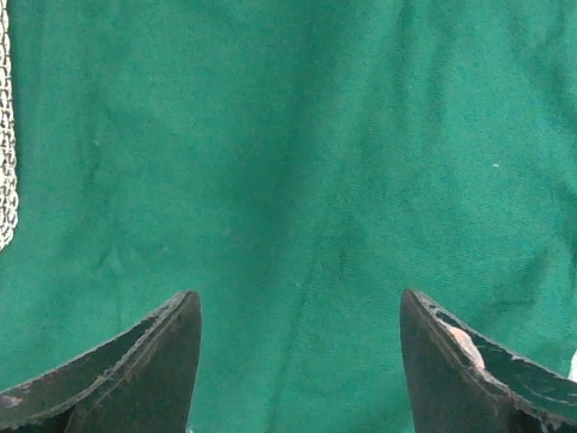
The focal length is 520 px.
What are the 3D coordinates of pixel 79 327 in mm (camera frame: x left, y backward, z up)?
(118, -292, -63)

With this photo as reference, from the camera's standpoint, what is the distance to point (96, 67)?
0.249 metres

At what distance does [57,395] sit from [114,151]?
19.9 centimetres

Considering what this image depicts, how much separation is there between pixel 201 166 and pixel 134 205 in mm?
42

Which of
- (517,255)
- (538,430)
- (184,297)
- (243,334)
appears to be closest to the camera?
(538,430)

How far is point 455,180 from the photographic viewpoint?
243 mm

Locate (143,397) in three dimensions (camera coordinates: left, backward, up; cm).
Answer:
(2.7, -9.7, -3.4)

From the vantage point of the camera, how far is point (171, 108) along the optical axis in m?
0.251

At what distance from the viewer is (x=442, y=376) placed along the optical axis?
102 millimetres

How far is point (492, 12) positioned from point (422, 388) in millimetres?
173

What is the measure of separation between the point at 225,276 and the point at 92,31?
0.438 ft

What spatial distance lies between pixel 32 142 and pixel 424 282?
0.209 m

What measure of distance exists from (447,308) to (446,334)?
6.58 inches

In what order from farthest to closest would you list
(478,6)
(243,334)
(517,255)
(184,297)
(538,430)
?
(243,334)
(517,255)
(478,6)
(184,297)
(538,430)

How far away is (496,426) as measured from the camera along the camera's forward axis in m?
0.073

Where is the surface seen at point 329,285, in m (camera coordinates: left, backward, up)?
(-0.021, -0.267, -0.036)

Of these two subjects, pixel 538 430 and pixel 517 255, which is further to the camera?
pixel 517 255

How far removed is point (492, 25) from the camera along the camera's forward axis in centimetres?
22.3

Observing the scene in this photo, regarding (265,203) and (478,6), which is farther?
(265,203)

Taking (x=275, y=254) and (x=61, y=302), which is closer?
(x=275, y=254)

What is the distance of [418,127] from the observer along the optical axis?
23.9 centimetres

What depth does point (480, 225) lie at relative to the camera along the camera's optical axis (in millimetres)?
248

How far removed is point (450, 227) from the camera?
250 mm
